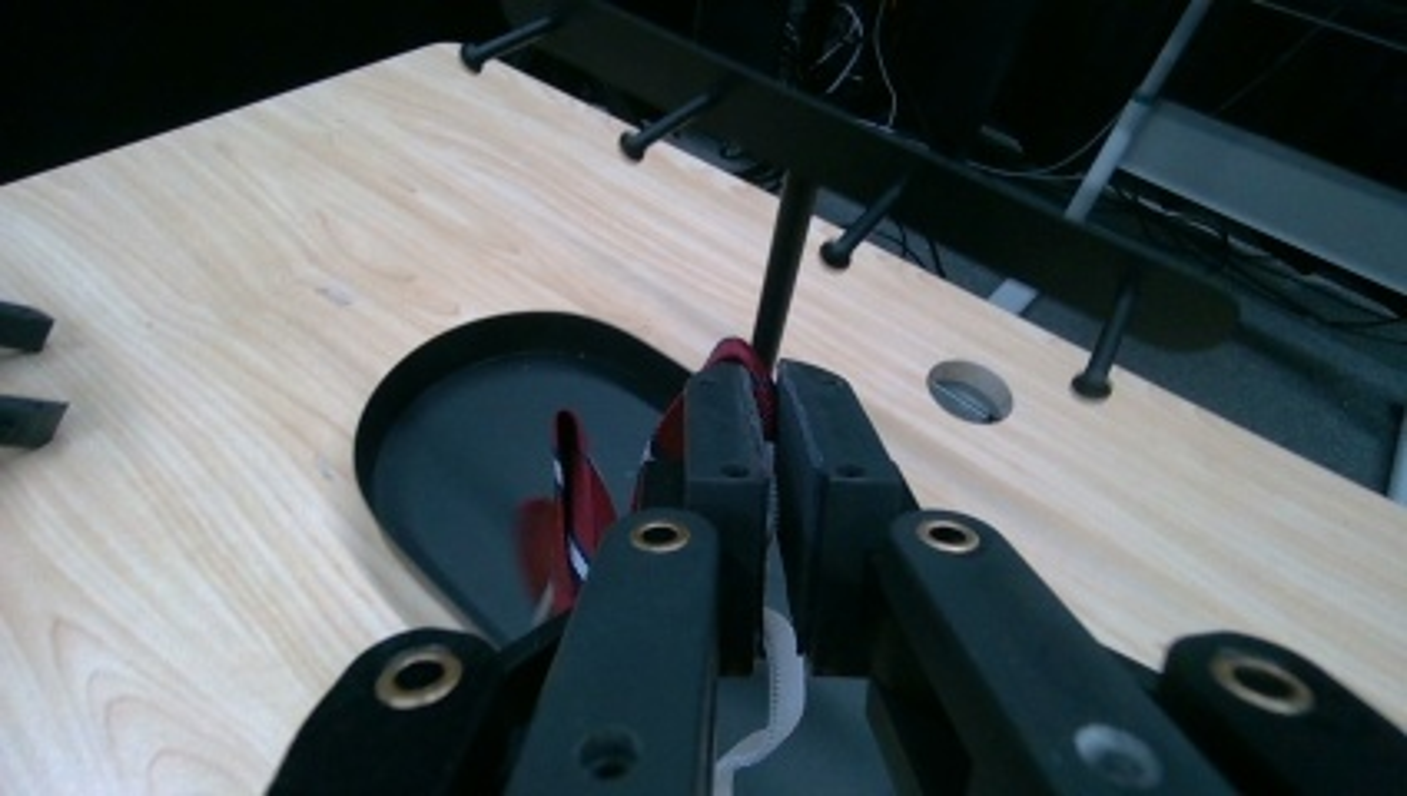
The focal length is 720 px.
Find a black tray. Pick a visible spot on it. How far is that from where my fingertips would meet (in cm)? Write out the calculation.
Where the fingertips would meet: pixel (759, 439), depth ≈ 11.2 cm
Black tray: pixel (466, 402), depth ≈ 36.7 cm
Forward = object depth - fingertip depth = 36.7 - 11.2 = 25.5 cm
Right of the fingertips ≈ -12.9 cm
Down from the fingertips ≈ -0.4 cm
Total distance = √(forward² + right² + down²) = √(25.5² + (-12.9)² + (-0.4)²) = 28.6 cm
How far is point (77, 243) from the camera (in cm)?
42.3
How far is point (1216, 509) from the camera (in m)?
0.371
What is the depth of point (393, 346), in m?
0.392
